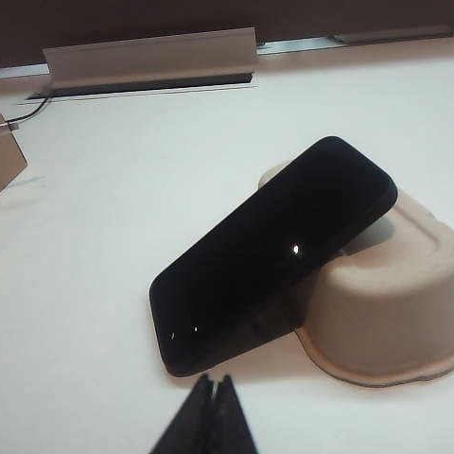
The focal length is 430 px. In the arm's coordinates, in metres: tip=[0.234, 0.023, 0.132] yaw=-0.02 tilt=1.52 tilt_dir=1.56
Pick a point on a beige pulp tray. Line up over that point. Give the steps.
Beige pulp tray: at (398, 293)
Spot straight below the gripper: below the image
Gap right in the image: about 0.069 m
Gap up in the image: about 0.100 m
Image right, in the arm's axes = (cos(yaw), sin(yaw)) = (cos(-0.02), sin(-0.02)) = (1.000, -0.020)
Image up, in the arm's axes = (-sin(yaw), cos(yaw)) = (0.020, 1.000)
Move = gap right * image right + gap up * image up = 0.069 * (1.000, -0.020) + 0.100 * (0.020, 1.000) = (0.071, 0.099) m
Goal = tip + move = (0.234, 0.023) + (0.071, 0.099) = (0.305, 0.122) m
Length of the move = sqrt(0.071^2 + 0.099^2) = 0.122 m
Lined up already (within 0.02 m)? 0.122 >= 0.02, so no
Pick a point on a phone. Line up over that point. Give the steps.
Phone: at (270, 248)
Spot straight below the gripper: below the image
Gap right in the image: about 0.006 m
Gap up in the image: about 0.139 m
Image right, in the arm's axes = (cos(yaw), sin(yaw)) = (cos(-0.02), sin(-0.02)) = (1.000, -0.020)
Image up, in the arm's axes = (-sin(yaw), cos(yaw)) = (0.020, 1.000)
Move = gap right * image right + gap up * image up = 0.006 * (1.000, -0.020) + 0.139 * (0.020, 1.000) = (0.009, 0.139) m
Goal = tip + move = (0.234, 0.023) + (0.009, 0.139) = (0.243, 0.162) m
Length of the move = sqrt(0.009^2 + 0.139^2) = 0.139 m
Lined up already (within 0.02 m)? 0.139 >= 0.02, so no
